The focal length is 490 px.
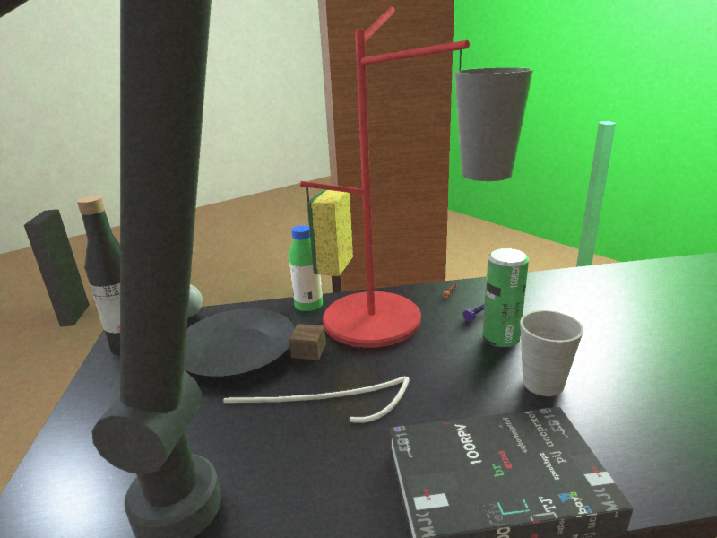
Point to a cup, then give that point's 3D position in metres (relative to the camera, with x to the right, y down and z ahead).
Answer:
[490,119], at (0.130, -0.147, 0.487)

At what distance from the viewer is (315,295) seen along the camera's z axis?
32.09 inches

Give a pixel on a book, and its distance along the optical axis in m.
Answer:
(505, 479), 0.461 m

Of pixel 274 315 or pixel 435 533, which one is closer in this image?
pixel 435 533

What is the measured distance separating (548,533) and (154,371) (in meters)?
0.359

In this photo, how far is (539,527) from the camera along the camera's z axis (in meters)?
0.423

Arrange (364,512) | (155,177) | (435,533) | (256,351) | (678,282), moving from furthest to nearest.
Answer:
(678,282) > (256,351) > (364,512) > (435,533) > (155,177)

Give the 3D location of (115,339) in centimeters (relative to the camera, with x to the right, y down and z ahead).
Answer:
(-35.3, 10.2, 71.6)

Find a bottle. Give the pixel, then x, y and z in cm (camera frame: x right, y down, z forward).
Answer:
(303, 272), at (-8.8, 0.5, 79.1)

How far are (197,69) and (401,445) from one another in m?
0.392

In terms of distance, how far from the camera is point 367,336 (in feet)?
2.357

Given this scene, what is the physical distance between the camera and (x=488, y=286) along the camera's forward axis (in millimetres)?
678

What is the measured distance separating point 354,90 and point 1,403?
1791mm

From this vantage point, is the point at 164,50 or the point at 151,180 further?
the point at 151,180

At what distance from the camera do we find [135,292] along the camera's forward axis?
347 mm

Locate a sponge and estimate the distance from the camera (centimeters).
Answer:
[330,231], 68.5 centimeters

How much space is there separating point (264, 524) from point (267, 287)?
227.5cm

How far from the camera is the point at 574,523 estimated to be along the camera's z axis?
42.6 cm

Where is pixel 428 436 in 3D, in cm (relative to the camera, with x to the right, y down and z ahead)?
(7.3, 17.5, 51.5)

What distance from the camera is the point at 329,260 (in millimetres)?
705

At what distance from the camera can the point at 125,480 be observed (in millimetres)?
519
